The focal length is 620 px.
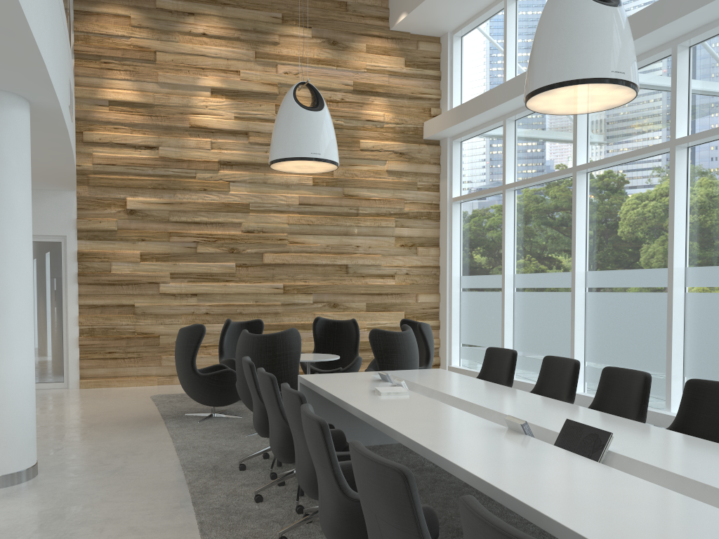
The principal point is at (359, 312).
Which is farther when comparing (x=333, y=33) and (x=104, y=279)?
(x=333, y=33)

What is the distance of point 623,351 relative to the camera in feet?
25.5

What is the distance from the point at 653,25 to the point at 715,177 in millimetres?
1741

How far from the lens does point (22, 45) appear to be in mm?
3936

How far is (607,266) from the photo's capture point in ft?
26.3

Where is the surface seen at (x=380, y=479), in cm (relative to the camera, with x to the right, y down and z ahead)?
(7, 57, 212)

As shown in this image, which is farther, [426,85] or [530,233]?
[426,85]

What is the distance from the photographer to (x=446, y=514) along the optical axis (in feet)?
14.0

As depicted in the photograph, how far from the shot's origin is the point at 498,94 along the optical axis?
364 inches

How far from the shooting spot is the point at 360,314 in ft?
36.3

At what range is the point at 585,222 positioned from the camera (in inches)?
330

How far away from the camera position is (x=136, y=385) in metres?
10.0

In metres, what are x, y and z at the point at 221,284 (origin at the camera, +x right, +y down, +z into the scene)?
(-2.29, -0.47, 10.35)

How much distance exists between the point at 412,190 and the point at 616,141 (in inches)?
161

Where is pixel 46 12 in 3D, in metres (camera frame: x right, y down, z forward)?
(-2.20, -2.11, 4.38)

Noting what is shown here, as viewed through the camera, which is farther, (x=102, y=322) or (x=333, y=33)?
(x=333, y=33)

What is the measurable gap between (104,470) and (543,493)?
4.15m

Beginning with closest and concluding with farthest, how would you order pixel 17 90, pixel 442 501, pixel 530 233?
pixel 442 501
pixel 17 90
pixel 530 233

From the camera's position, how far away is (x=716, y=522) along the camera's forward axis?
7.13 ft

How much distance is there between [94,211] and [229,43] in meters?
3.54

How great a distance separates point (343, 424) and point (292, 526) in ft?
7.61

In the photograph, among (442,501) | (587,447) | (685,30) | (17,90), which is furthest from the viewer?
(685,30)

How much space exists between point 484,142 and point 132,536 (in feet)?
28.3
